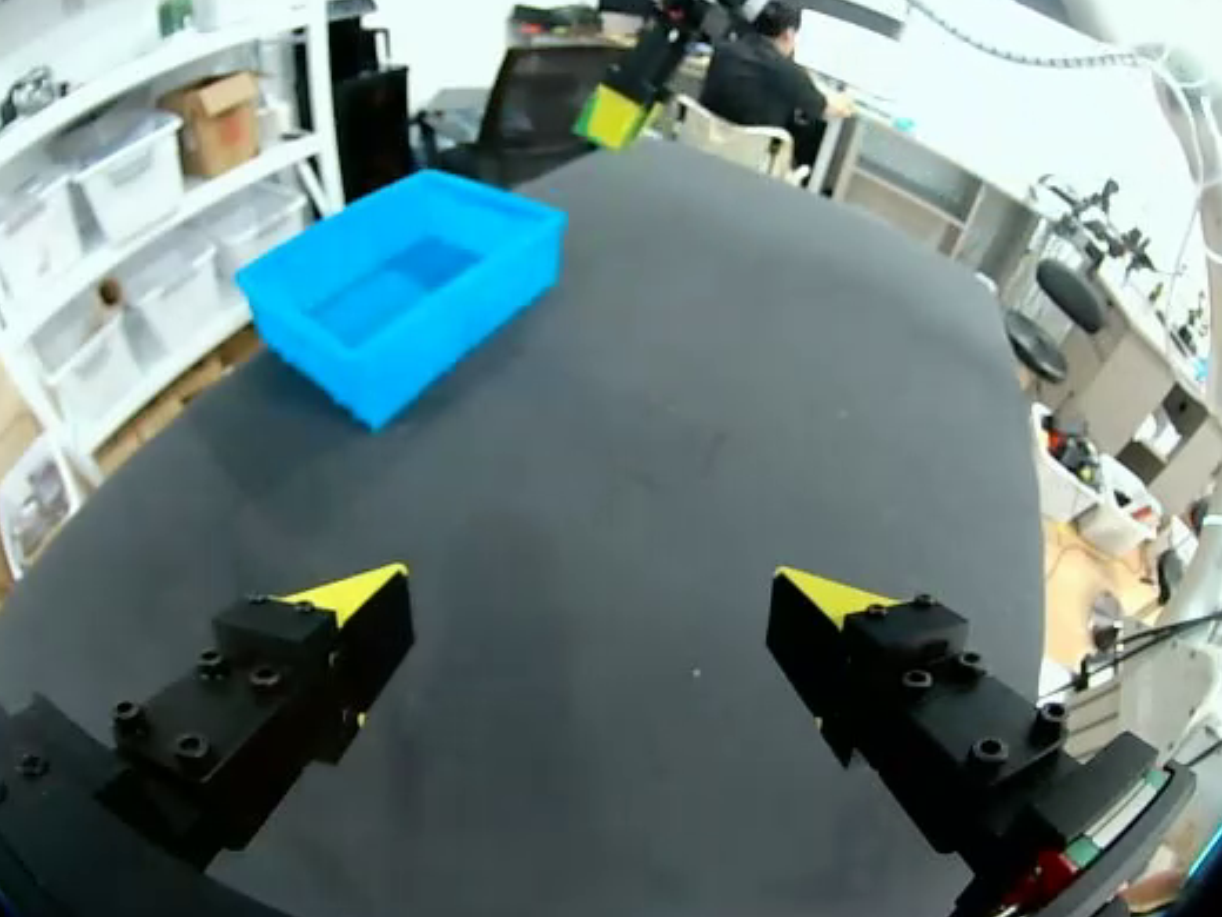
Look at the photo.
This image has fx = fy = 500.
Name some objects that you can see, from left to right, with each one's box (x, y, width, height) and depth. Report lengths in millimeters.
1. brown cardboard box: [160, 71, 98, 105]; 878 mm
2. white plastic bin: [202, 181, 106, 99]; 1234 mm
3. blue plastic bin: [235, 172, 331, 258]; 403 mm
4. black office chair: [418, 42, 205, 144]; 1223 mm
5. beige chair: [670, 94, 138, 89]; 1538 mm

